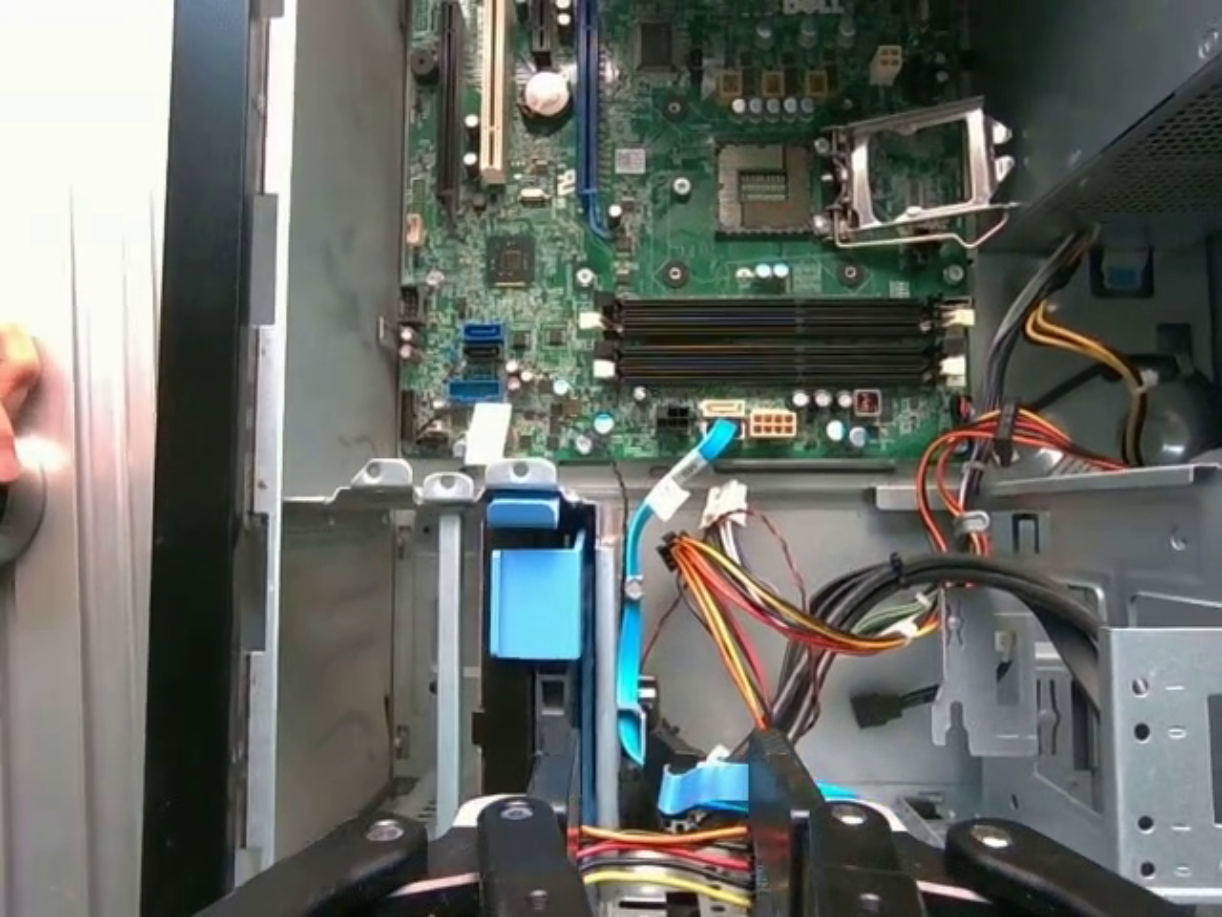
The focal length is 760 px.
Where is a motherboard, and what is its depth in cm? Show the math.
Location: (642, 258)
Edge pixels: (405, 231), (959, 231)
Apparent size = 959 − 405 = 554 px
Physical size ≈ 23.3 cm
Distance from the camera = focal length × physical size / apparent size = 760 × 23.3 / 554 = 32.0 cm
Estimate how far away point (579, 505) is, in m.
0.188
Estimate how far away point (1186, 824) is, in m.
0.165
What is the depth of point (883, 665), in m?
0.323
